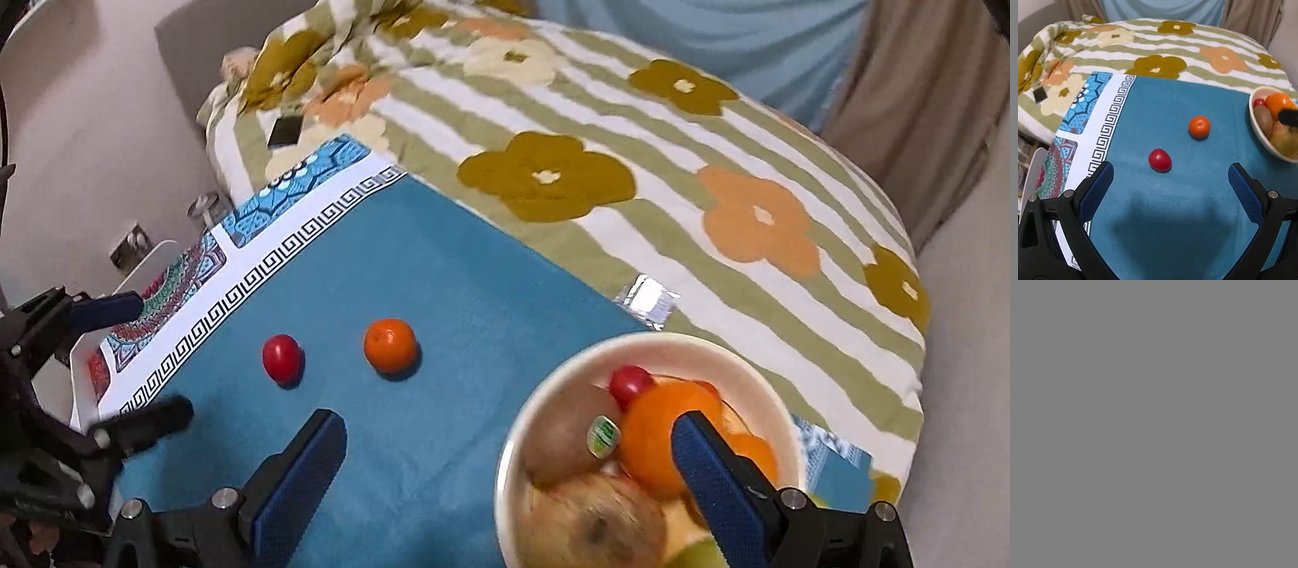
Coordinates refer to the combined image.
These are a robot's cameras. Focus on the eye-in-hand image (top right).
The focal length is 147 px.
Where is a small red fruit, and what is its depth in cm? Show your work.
Location: (1159, 160)
Endpoints: (1152, 168), (1167, 153)
Span in pixels = sqrt((1167 - 1152)^2 + (168 - 153)^2) = 21 px
Physical span ≈ 3.1 cm
Depth = focal length * physical span / span in pixels = 147 * 3.1 / 21 = 21.7 cm
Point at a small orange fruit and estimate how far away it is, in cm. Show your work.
Location: (1199, 127)
Endpoints: (1188, 126), (1211, 128)
Span in pixels = sqrt((1211 - 1188)^2 + (128 - 126)^2) = 23 px
Physical span ≈ 3.7 cm
Depth = focal length * physical span / span in pixels = 147 * 3.7 / 23 = 23.6 cm
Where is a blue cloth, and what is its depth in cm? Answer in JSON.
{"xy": [1172, 202], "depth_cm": 19.0}
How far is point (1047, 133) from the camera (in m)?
0.433
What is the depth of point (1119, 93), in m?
0.298
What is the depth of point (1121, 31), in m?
0.847
